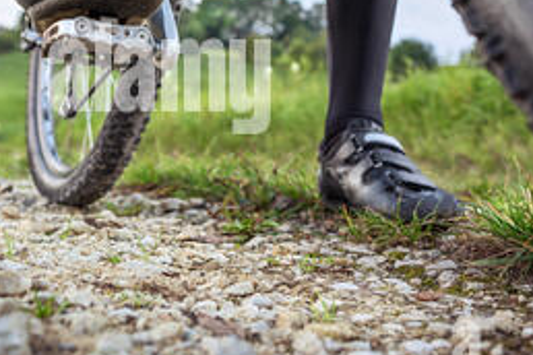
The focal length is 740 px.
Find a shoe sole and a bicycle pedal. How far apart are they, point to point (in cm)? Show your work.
Shoe sole: at (102, 1), depth ~ 60.6 cm
Bicycle pedal: at (98, 40), depth ~ 60.2 cm
Offset across the image ~ 3.3 cm
Depth offset = 60.6 - 60.2 = 0.4 cm
Distance = sqrt(offset across the image**2 + depth offset**2) = sqrt(3.3**2 + 0.4**2) = 3.3 cm
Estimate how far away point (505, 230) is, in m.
0.567
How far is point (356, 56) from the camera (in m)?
0.731
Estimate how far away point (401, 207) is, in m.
0.655
